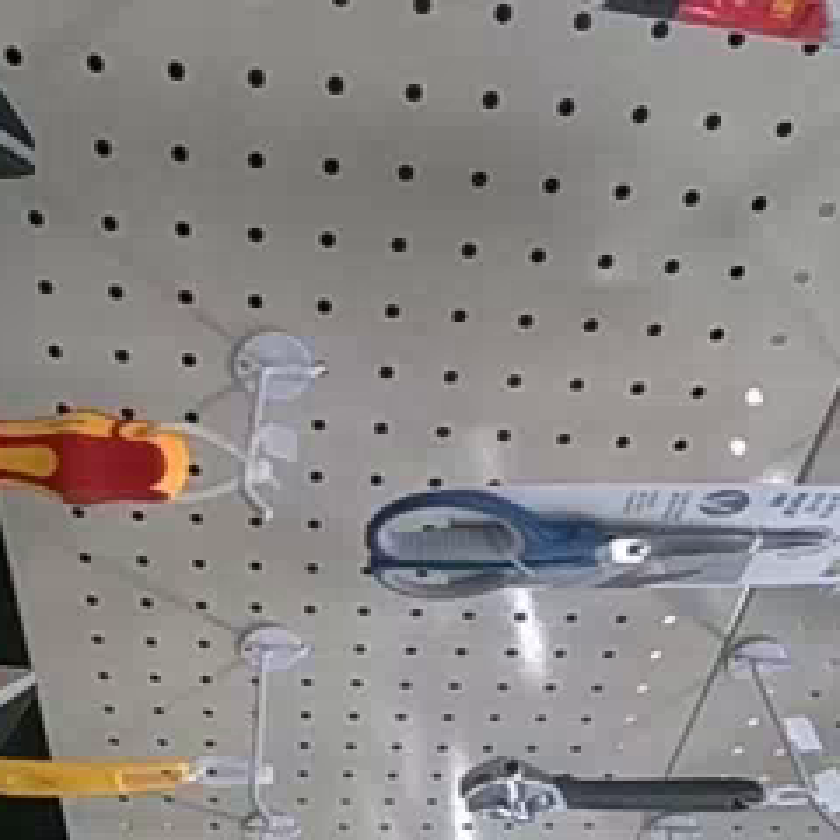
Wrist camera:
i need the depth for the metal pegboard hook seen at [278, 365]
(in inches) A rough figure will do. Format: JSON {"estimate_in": 13}
